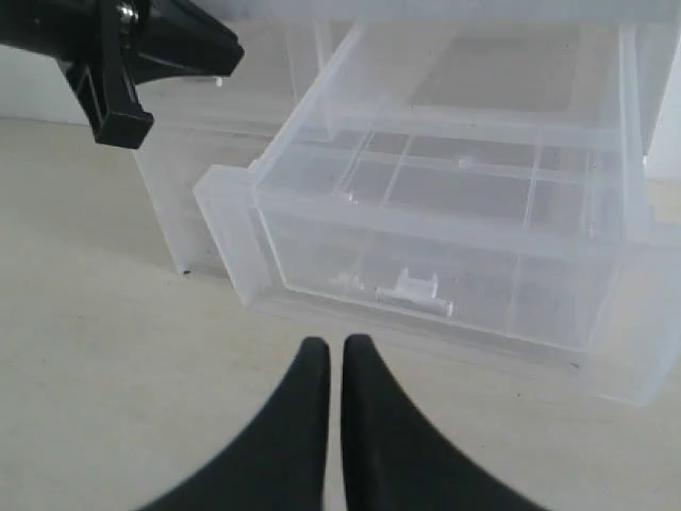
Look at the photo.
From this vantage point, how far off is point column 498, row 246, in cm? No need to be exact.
approx. 35 centimeters
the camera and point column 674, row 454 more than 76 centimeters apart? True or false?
false
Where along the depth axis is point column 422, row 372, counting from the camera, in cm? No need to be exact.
approx. 37 centimeters
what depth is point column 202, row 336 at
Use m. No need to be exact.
approx. 0.43 meters
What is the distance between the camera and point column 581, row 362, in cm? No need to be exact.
approx. 37 centimeters
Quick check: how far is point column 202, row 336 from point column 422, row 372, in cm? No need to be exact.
approx. 18 centimeters
